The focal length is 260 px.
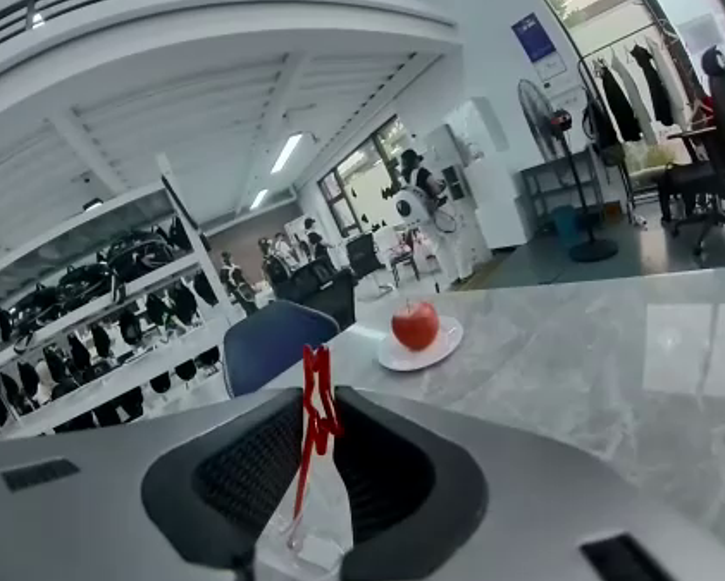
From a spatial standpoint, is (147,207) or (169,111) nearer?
(147,207)

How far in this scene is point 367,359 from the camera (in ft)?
1.615

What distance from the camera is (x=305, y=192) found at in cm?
448.4

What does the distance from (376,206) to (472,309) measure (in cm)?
458.3

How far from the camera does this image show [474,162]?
2539 millimetres

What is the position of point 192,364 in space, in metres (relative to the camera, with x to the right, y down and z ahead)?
(-1.098, 0.518, 1.478)

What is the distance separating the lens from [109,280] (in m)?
1.004

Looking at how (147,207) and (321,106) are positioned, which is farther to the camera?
(321,106)

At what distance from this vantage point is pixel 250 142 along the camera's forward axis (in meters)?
2.946

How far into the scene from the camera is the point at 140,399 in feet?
4.551

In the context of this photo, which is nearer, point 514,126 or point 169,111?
point 169,111

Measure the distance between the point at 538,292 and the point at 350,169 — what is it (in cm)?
481.5

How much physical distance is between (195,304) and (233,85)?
77.23 inches

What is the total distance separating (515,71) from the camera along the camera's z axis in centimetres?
199.4

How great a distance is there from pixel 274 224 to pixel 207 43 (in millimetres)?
3490

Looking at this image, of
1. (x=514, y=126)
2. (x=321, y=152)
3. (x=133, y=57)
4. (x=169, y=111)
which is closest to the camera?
(x=133, y=57)

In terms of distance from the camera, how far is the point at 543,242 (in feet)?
7.918

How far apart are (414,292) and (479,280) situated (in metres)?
0.987

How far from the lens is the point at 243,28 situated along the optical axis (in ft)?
3.345

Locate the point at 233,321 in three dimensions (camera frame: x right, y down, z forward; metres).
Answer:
(-0.629, 0.165, 1.186)

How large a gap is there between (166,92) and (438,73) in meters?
2.990

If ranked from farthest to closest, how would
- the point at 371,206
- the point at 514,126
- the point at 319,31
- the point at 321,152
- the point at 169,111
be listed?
the point at 371,206 → the point at 321,152 → the point at 514,126 → the point at 169,111 → the point at 319,31

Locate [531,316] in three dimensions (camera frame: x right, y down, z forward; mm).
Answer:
(273, 46, 398)
